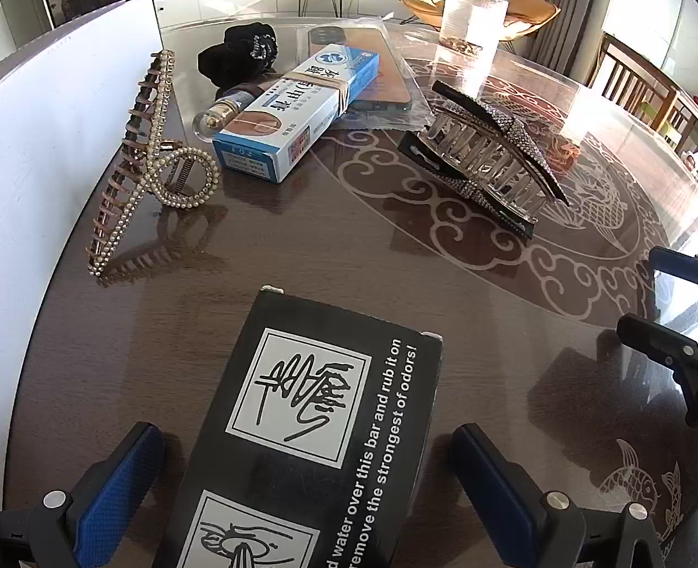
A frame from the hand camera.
> Where along the depth axis is pixel (129,320), counting from the camera? Report lengths in cm. Roughly is fine. Reply in plain English.
From where the picture was taken, pixel (129,320) is about 13 centimeters away.
> Where along the depth axis is the black box at pixel (313,443), counting from the camera? Report lengths in cm. Roughly is fine. Reply in plain English.
From where the picture was taken, the black box at pixel (313,443) is about 8 centimeters away.
> Where along the depth axis is pixel (256,291), counting from the camera? Report lengths in cm. Roughly is fine. Reply in plain English.
From where the picture was taken, pixel (256,291) is about 14 centimeters away.
> Where along the depth axis is the small bottle at pixel (223,111), counting from the camera? Report lengths in cm. Roughly is fine. Reply in plain English.
From where the picture was taken, the small bottle at pixel (223,111) is about 18 centimeters away.
> Where along the depth axis is the flat plastic-wrapped pack at pixel (393,85), counting from the camera? Report lengths in cm. Roughly is fine. Reply in plain English.
From where the picture was taken, the flat plastic-wrapped pack at pixel (393,85) is about 23 centimeters away.
> Where along the depth axis is the black scrunchie at pixel (236,55), counting from the camera? Report lengths in cm. Roughly is fine. Reply in plain English.
From where the picture was taken, the black scrunchie at pixel (236,55) is about 21 centimeters away.
> How far is pixel (539,361) from where the picture was taken? Report lengths in cm. Roughly is fine. Reply in plain English.
The distance from the camera to pixel (539,361) is 14 centimeters.
